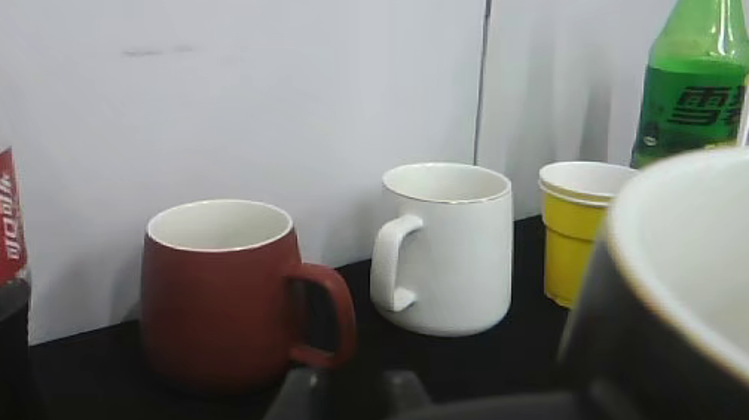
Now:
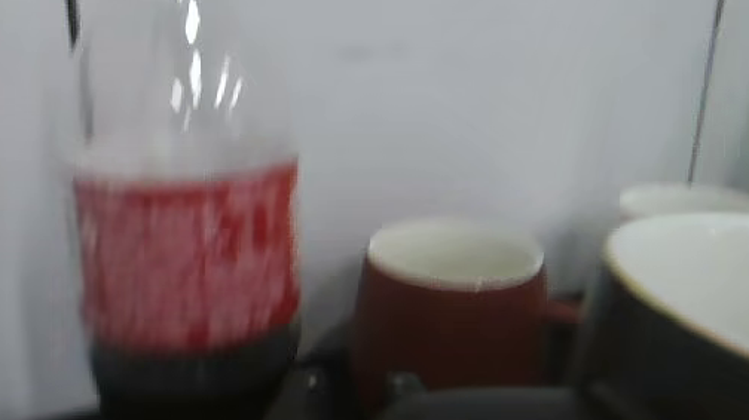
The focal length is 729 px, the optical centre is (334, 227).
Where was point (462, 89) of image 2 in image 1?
[250, 80]
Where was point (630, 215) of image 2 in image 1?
[394, 185]
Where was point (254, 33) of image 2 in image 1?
[39, 34]
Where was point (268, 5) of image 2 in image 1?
[50, 9]
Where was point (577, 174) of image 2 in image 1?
[368, 151]
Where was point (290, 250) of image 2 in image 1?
[3, 223]
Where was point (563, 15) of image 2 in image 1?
[341, 13]
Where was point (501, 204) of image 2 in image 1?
[298, 179]
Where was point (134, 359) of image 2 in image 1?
out of view
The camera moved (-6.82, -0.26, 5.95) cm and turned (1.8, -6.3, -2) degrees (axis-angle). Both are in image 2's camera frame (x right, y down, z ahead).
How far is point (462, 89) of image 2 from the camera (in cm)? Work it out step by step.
Same point in image 1: (250, 80)
Lens distortion: small
Corrected for the turn = (250, 80) rotated by (-1.8, 6.3, 2) degrees = (335, 103)
Parallax in x = 335 - 462 = -127 px
Pixels from centre = 335 - 334 = 1 px
Depth = (focal length * move right - pixels from centre * move ahead) / parallax = (729 * (-6.82) - 1 * 5.95) / (-127) = (-4971.78 - 5.95) / (-127) = -4977.73 / (-127) = 39.2 cm
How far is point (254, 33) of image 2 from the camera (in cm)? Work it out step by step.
Same point in image 1: (39, 34)
Lens distortion: small
Corrected for the turn = (39, 34) rotated by (-1.8, 6.3, 2) degrees = (137, 57)
Parallax in x = 137 - 254 = -117 px
Pixels from centre = 137 - 334 = -197 px
Depth = (focal length * move right - pixels from centre * move ahead) / parallax = (729 * (-6.82) - (-197) * 5.95) / (-117) = (-4971.78 - (-1172.15)) / (-117) = -3799.63 / (-117) = 32.5 cm
